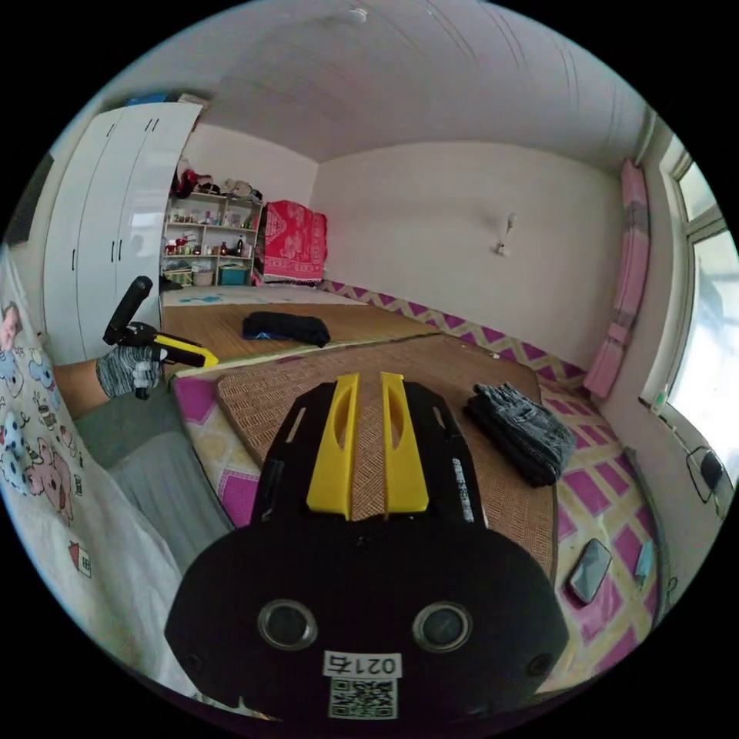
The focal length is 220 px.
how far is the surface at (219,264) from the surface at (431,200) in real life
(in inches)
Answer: ~118.6 in
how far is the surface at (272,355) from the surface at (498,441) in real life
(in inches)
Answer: ~30.4 in
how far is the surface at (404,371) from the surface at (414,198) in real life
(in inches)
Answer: ~107.5 in
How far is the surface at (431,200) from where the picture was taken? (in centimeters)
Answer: ~217.7 cm
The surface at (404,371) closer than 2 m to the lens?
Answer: yes
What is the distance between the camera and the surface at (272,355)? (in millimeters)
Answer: ~719 mm
